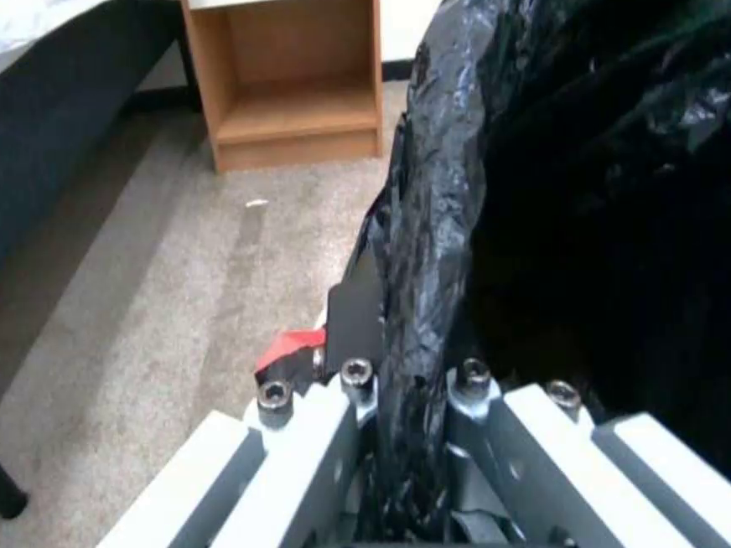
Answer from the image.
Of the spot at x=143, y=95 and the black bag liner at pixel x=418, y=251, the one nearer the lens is the black bag liner at pixel x=418, y=251.
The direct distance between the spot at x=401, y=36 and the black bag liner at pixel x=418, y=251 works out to 1254 mm.
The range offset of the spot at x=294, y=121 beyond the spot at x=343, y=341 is 865 mm.
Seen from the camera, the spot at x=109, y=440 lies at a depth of 523 mm.
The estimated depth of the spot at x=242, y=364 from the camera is 598 mm.
